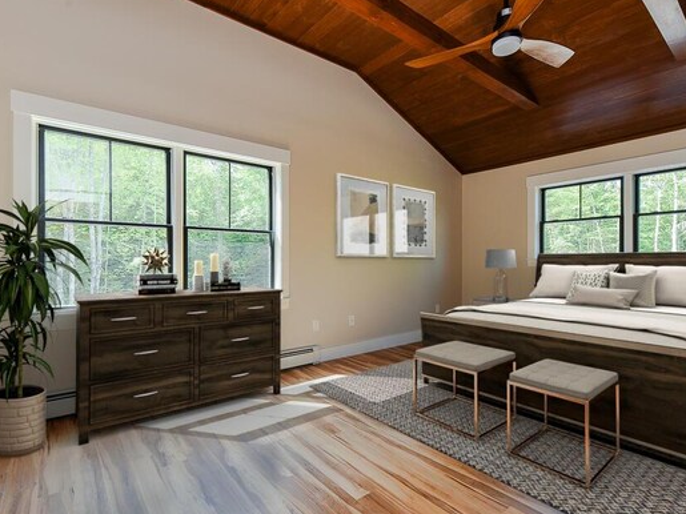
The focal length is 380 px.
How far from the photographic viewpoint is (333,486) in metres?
1.87

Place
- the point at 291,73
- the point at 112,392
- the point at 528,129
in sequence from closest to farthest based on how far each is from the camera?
the point at 112,392
the point at 291,73
the point at 528,129

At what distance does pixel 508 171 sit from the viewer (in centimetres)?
542

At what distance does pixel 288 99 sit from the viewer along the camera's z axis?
13.0ft

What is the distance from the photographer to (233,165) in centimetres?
365

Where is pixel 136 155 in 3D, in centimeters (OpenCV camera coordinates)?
(-170, -83, 308)

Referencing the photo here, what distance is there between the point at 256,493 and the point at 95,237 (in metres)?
2.24

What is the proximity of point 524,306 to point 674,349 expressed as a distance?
1336 millimetres

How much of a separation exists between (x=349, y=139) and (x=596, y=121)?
267 cm

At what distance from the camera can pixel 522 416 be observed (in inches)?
109

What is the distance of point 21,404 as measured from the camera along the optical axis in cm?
207

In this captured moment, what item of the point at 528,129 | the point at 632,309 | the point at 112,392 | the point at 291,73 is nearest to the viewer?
the point at 112,392

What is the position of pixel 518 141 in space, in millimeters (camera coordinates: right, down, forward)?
(2198, -1443, 4968)

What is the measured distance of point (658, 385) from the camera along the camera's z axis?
2.17 m

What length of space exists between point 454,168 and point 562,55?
316cm

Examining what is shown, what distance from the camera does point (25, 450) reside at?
2068 millimetres

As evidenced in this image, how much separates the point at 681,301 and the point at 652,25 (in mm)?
2276

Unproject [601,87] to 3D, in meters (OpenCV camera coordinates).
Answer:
(2.48, -1.63, 3.86)

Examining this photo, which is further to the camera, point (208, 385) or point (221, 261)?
point (221, 261)

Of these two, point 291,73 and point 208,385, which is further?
point 291,73

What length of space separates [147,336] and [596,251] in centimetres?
490

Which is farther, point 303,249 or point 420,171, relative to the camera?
point 420,171

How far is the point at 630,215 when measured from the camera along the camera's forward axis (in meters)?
4.43
